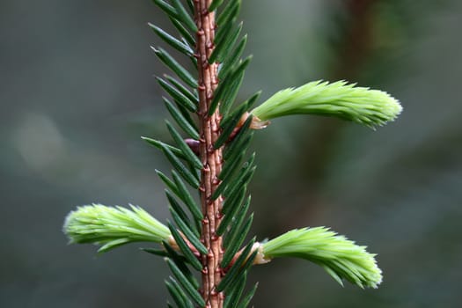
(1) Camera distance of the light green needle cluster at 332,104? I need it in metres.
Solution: Depth: 0.189 m.
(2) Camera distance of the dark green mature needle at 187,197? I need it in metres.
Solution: Depth: 0.180 m.
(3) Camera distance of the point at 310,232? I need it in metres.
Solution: Depth: 0.187 m.
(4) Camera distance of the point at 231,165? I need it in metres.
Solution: Depth: 0.180 m.
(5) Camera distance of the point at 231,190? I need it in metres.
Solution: Depth: 0.182 m.
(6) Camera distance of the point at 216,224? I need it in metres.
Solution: Depth: 0.183 m.
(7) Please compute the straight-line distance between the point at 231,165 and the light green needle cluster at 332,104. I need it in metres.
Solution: Looks like 0.026 m.
